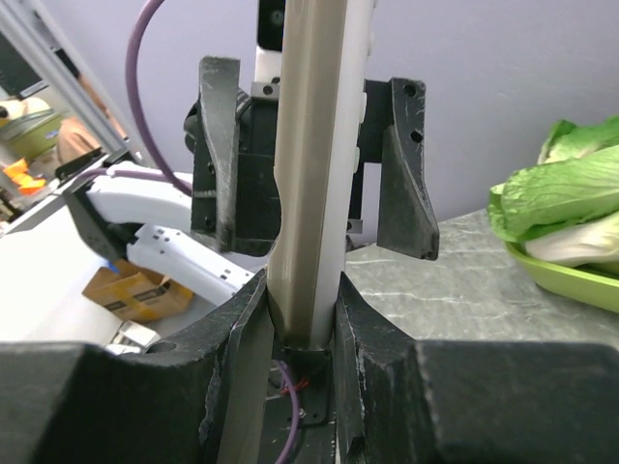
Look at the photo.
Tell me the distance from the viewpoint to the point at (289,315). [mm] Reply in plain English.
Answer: It's roughly 109 mm from the lens.
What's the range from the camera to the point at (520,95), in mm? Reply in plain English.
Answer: Looks like 601 mm.
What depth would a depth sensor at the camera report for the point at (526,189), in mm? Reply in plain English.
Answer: It's roughly 419 mm from the lens.
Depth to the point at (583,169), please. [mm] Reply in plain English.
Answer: About 410 mm.
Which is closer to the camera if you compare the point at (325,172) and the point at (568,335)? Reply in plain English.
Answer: Pretty sure it's the point at (325,172).
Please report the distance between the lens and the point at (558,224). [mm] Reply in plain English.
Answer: Looks like 431 mm.
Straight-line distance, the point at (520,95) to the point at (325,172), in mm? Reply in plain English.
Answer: Around 631 mm.
